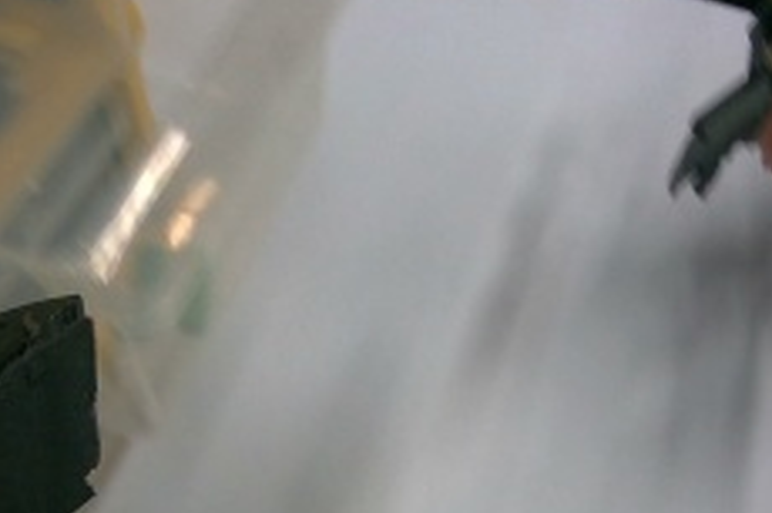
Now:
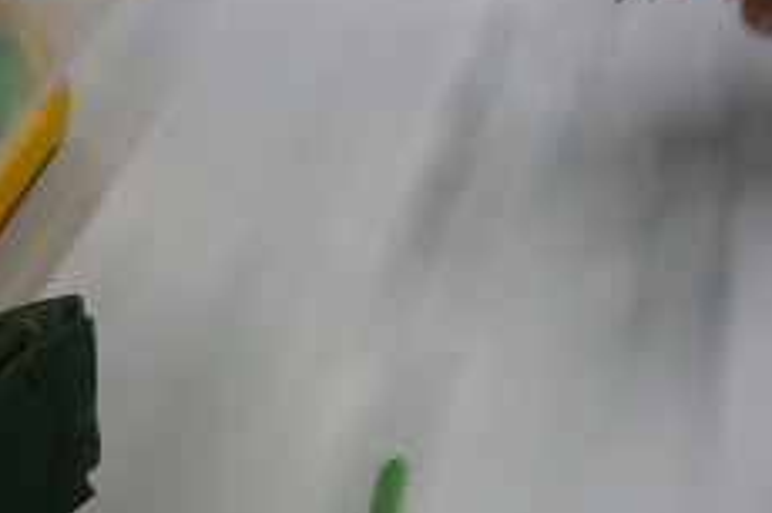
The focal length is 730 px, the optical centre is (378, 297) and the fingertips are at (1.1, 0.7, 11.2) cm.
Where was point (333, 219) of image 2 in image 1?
[410, 325]
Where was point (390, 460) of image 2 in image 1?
out of view
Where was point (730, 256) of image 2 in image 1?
[756, 373]
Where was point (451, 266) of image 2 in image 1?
[511, 371]
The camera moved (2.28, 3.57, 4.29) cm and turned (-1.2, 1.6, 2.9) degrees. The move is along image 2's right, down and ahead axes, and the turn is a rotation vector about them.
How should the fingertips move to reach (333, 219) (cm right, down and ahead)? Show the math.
Match in image 1: (410, 325)
Lens distortion: small
Corrected for the turn = (410, 325) rotated by (1.2, -1.6, -2.9) degrees = (391, 309)
Shift in y = 309 - 219 = 90 px
Pixels from centre = 309 - 297 = 12 px
Depth = (focal length × move down - pixels from centre × move ahead) / shift = (730 × 3.57 - 12 × 4.29) / 90 = (2606.1 - 51.48) / 90 = 2554.62 / 90 = 28.4 cm
Right of the camera = (x - centre x) × depth / focal length = (333 - 378) × 28.4 / 730 = -1.8 cm
Down from the camera = (y - centre y) × depth / focal length = (219 - 297) × 28.4 / 730 = -3.0 cm
From the fingertips = (right, down, depth) - fingertips = (-1.8, -3.0, 28.4) - (1.1, 0.7, 11.2) = (-2.9, -3.7, 17.2) cm
Would closing now pinch that exact spot? no
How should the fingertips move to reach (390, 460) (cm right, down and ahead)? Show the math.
Match in image 1: out of view, so can't triangulate
Estimated depth ≈ 23.4 cm
Right of the camera = (x - centre x) × depth / focal length = (390 - 378) × 23.4 / 730 = 0.4 cm
Down from the camera = (y - centre y) × depth / focal length = (460 - 297) × 23.4 / 730 = 5.2 cm
From the fingertips = (right, down, depth) - fingertips = (0.4, 5.2, 23.4) - (1.1, 0.7, 11.2) = (-0.7, 4.5, 12.2) cm
Would closing now pinch that exact spot? no
